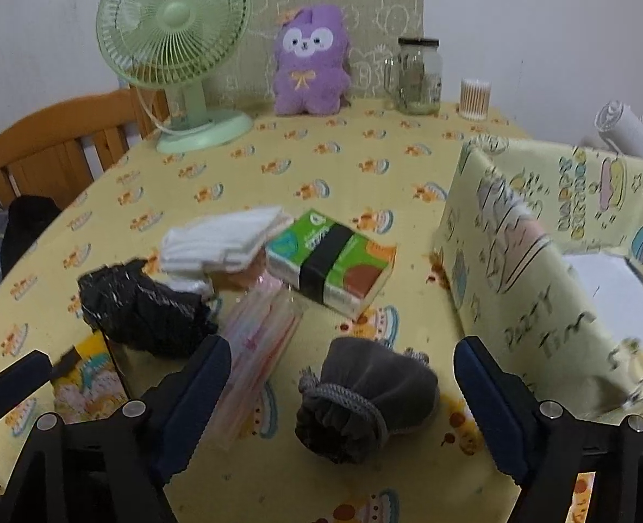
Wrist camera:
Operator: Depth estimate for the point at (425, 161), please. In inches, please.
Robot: Roughly 14.8 inches
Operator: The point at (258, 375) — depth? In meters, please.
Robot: Roughly 0.166 meters
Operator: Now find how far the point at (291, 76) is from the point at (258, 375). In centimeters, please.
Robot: Roughly 51.4 centimeters
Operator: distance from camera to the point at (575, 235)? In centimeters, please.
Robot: Roughly 19.7 centimeters
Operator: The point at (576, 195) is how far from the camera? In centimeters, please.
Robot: Roughly 17.9 centimeters
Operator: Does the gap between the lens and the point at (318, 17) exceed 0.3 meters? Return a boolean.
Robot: True
